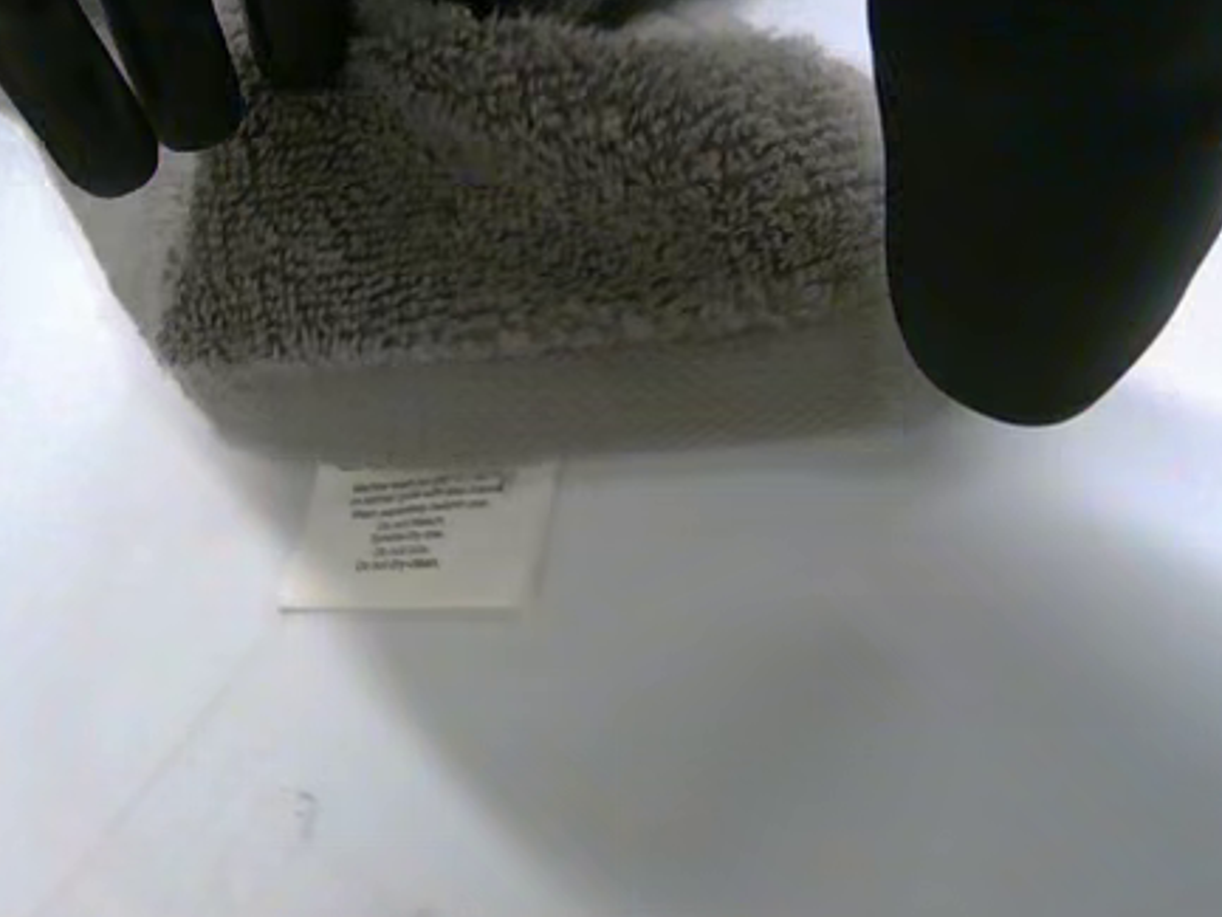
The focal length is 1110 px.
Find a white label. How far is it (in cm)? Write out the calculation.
Pixel: (424, 531)
Edge pixels: (417, 472), (417, 610)
Size in pixels = 610 − 472 = 138 px
True size ≈ 2.3 cm
Depth = focal length × true size / size in pixels = 1110 × 2.3 / 138 = 18.5 cm
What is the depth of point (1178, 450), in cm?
13.5
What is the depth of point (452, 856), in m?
0.141
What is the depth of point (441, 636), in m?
0.160
